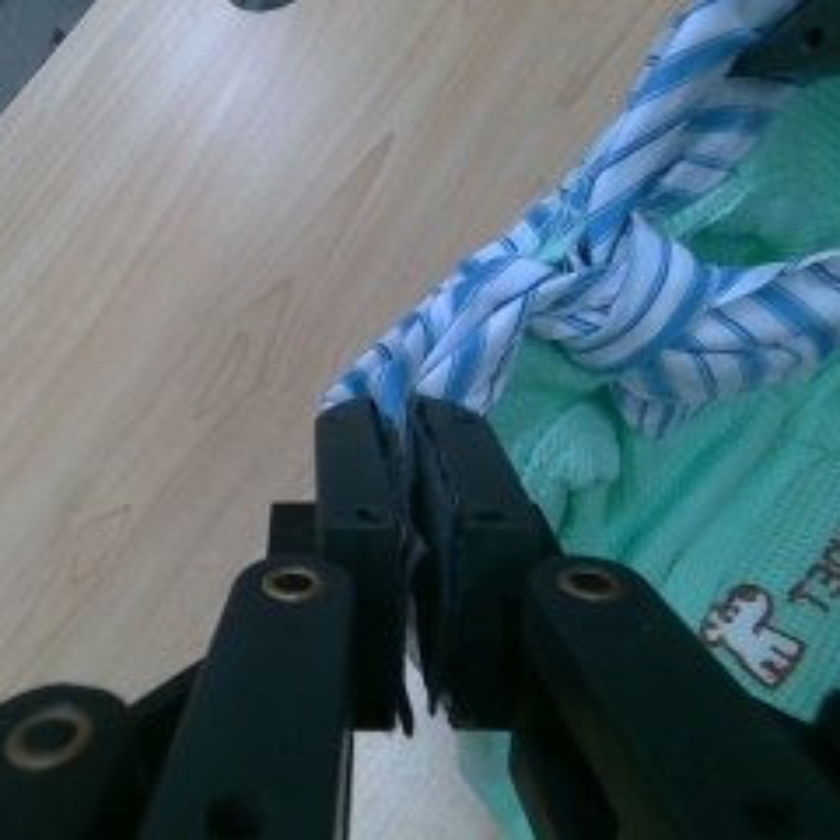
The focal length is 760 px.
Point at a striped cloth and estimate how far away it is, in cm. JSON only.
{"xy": [694, 330], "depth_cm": 10.4}
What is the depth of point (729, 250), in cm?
12.6
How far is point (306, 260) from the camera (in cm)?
27.9
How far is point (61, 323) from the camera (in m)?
0.299
